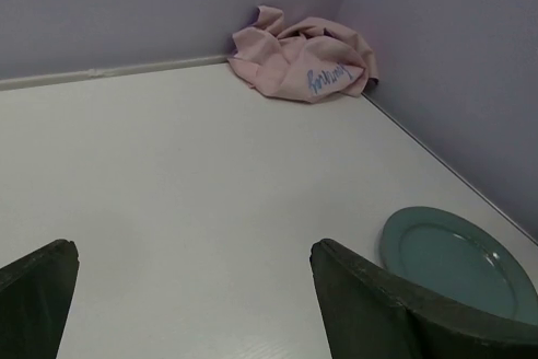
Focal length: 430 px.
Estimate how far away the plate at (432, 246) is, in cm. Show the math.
Physical span ≈ 21.6 cm
Opposite edges: (384, 227), (534, 291)
Span in pixels = √((534 − 384)² + (291 − 227)²) = 163 px
Depth = focal length × physical span / span in pixels = 430 × 21.6 / 163 = 57.0 cm
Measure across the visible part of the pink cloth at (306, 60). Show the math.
Physical span ≈ 31.1 cm
Opposite edges: (235, 44), (377, 76)
Span in pixels = √((377 − 235)² + (76 − 44)²) = 146 px
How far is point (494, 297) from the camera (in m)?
0.563
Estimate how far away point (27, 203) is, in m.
0.495
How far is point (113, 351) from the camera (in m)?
0.407
